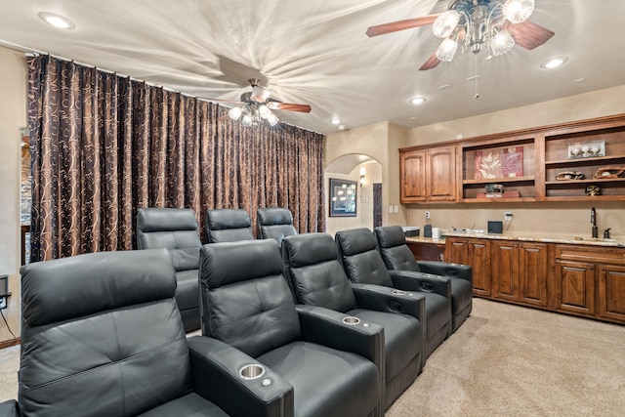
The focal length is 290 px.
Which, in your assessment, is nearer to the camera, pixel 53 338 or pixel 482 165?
pixel 53 338

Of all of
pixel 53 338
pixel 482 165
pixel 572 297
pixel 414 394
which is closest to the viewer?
pixel 53 338

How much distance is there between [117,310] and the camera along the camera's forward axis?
4.25ft

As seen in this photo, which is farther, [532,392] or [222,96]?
[222,96]

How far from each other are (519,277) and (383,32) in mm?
3555

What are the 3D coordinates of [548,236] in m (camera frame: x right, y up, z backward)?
(3.29, -0.40, -4.04)

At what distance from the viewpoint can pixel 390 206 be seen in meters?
5.07

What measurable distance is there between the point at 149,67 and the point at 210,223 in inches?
75.2

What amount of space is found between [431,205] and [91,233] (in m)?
5.05

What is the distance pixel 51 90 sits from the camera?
9.53 ft

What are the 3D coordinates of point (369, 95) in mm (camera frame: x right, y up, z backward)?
(754, 1496, -3826)

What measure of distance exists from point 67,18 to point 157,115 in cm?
146

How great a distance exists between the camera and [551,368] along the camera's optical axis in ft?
7.67

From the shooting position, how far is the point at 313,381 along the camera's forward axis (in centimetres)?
136

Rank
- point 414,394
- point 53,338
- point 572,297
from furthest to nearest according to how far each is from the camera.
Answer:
1. point 572,297
2. point 414,394
3. point 53,338

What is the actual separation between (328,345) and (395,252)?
1783mm

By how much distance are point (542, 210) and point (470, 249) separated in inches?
46.8

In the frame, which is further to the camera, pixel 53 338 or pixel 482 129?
pixel 482 129

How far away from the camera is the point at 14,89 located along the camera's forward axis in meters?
2.80

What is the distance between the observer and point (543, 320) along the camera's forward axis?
332 centimetres

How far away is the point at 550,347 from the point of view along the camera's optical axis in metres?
2.70

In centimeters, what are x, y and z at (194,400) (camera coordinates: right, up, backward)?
(-51, -84, -126)

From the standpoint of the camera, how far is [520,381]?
7.13ft
